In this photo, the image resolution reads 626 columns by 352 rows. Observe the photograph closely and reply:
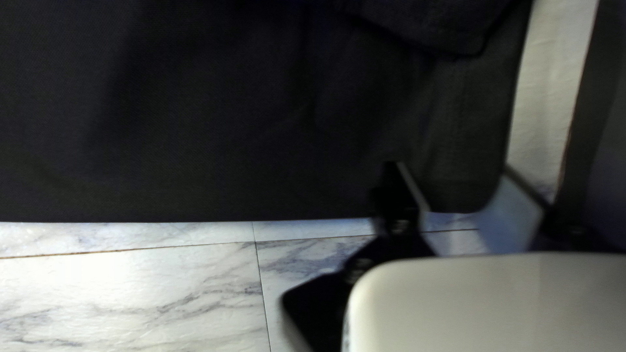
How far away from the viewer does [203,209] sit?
0.547ft

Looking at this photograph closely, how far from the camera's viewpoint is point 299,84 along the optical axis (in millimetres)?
149

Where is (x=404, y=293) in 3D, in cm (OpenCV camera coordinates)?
(2.1, 2.4, 7.2)

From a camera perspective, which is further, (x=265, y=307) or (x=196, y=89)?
(x=265, y=307)

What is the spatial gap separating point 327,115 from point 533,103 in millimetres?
93

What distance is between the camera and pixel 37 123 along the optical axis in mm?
152

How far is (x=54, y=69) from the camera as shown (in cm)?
14.4

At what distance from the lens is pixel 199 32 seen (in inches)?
5.49

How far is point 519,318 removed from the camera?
65 millimetres

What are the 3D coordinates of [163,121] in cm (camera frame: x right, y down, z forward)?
(-6.1, -2.5, 15.1)

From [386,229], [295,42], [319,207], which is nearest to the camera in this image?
[386,229]

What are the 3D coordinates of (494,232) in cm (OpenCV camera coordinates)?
(7.9, 2.3, 14.2)

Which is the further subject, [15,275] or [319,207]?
[15,275]

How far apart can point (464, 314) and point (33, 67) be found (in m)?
0.180

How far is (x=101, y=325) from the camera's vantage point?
0.672 feet

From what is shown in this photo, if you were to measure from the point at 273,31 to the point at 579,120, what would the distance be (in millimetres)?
146

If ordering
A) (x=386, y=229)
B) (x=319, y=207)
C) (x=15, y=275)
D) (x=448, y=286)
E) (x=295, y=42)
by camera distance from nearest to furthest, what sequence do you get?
(x=448, y=286)
(x=386, y=229)
(x=295, y=42)
(x=319, y=207)
(x=15, y=275)

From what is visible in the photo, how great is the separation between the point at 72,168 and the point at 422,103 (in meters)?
0.160

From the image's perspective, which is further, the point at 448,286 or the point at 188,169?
the point at 188,169

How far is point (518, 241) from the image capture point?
0.126 meters

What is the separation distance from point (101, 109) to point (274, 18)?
8.4 cm

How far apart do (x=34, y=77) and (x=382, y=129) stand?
0.496ft

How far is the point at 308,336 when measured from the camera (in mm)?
87
